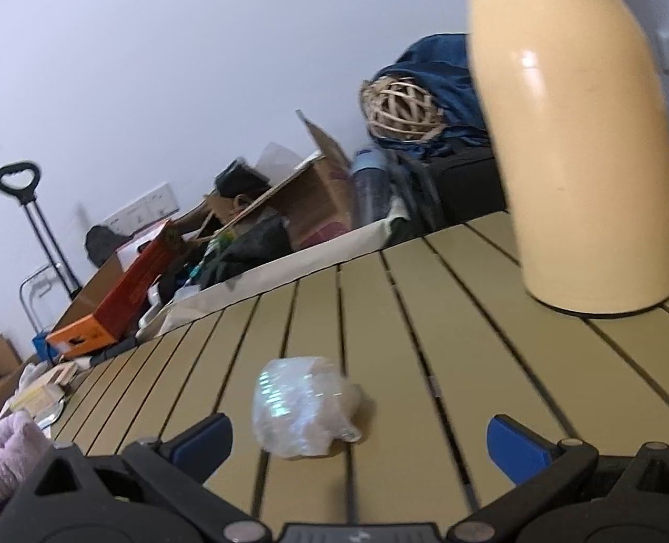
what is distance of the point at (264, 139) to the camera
About 101.7 centimeters
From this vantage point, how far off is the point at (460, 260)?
About 40.0 centimeters
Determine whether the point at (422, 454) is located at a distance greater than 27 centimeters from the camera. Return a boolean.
False
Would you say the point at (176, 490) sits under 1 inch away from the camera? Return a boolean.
False
